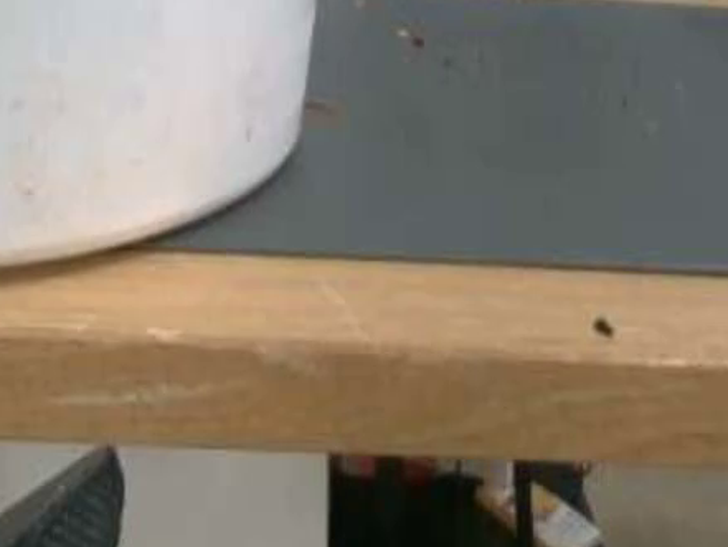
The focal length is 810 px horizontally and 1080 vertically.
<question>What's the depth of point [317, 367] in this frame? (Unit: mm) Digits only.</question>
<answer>177</answer>
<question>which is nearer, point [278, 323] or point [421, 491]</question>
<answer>point [278, 323]</answer>
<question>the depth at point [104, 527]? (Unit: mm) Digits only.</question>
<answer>112</answer>
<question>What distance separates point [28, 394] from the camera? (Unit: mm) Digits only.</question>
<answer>179</answer>
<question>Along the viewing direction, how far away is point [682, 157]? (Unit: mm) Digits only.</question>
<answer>284</answer>
